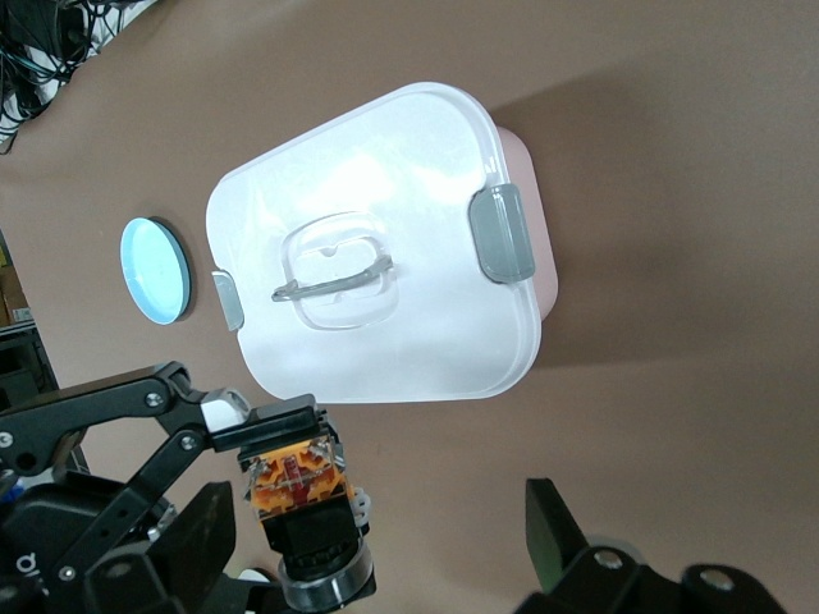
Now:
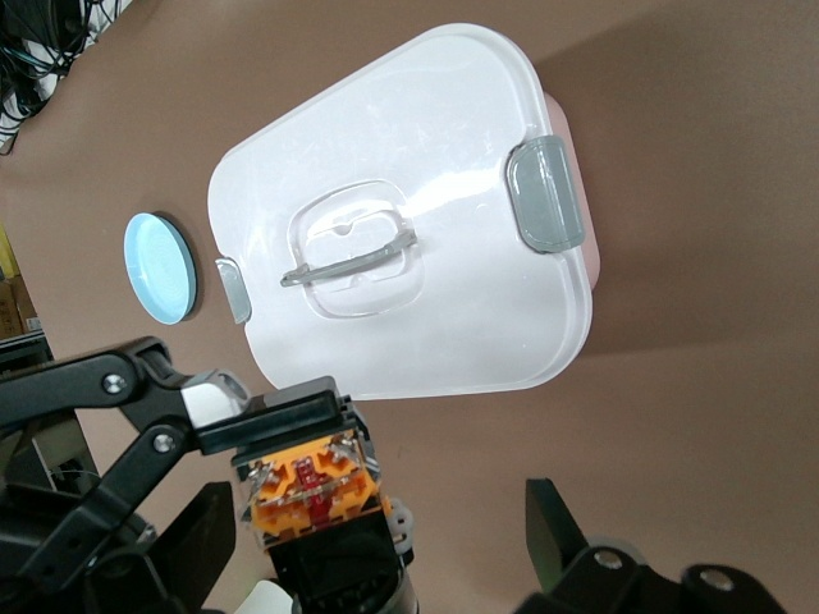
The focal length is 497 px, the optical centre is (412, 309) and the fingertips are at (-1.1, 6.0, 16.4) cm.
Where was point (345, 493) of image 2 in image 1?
[319, 482]
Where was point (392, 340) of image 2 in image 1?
[370, 351]
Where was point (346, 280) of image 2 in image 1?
[330, 297]
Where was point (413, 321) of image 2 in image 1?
[390, 335]
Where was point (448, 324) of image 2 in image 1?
[419, 339]
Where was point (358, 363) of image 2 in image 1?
[340, 371]
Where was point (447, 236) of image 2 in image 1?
[419, 263]
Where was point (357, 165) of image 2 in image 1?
[343, 197]
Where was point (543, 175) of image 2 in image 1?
[499, 218]
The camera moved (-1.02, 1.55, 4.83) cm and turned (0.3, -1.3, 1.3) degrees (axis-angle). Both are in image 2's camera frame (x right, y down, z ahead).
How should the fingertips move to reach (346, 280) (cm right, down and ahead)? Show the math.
Match in image 1: (330, 297)
Lens distortion: small
With the camera's turn undone = (330, 297) rotated by (-0.3, 1.3, -1.3) degrees = (341, 301)
Parallax in y = 301 − 280 = 21 px
Pixels from centre = 301 − 309 = -8 px
Depth = (focal length × move down − pixels from centre × move ahead) ÷ parallax = (497 × 1.55 − (-8) × 4.83) ÷ 21 = (770.35 − (-38.64)) ÷ 21 = 808.99 ÷ 21 = 38.5 cm
Right of the camera = (x − centre x) × depth ÷ focal length = (346 − 412) × 38.5 ÷ 497 = -5.1 cm
Down from the camera = (y − centre y) × depth ÷ focal length = (280 − 309) × 38.5 ÷ 497 = -2.2 cm
Offset = (right, down, depth) − fingertips = (-5.1, -2.2, 38.5) − (-1.1, 6.0, 16.4) = (-4.0, -8.2, 22.1) cm
Would the fingertips close on that exact spot? no
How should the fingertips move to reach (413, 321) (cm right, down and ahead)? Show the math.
Match in image 1: (390, 335)
Lens distortion: small
With the camera's turn undone = (390, 335) rotated by (-0.3, 1.3, -1.3) degrees = (402, 338)
Parallax in y = 338 − 321 = 17 px
Pixels from centre = 338 − 309 = 29 px
Depth = (focal length × move down − pixels from centre × move ahead) ÷ parallax = (497 × 1.55 − 29 × 4.83) ÷ 17 = (770.35 − 140.07) ÷ 17 = 630.28 ÷ 17 = 37.1 cm
Right of the camera = (x − centre x) × depth ÷ focal length = (413 − 412) × 37.1 ÷ 497 = 0.1 cm
Down from the camera = (y − centre y) × depth ÷ focal length = (321 − 309) × 37.1 ÷ 497 = 0.9 cm
Offset = (right, down, depth) − fingertips = (0.1, 0.9, 37.1) − (-1.1, 6.0, 16.4) = (1.2, -5.1, 20.7) cm
Would the fingertips close on that exact spot? no
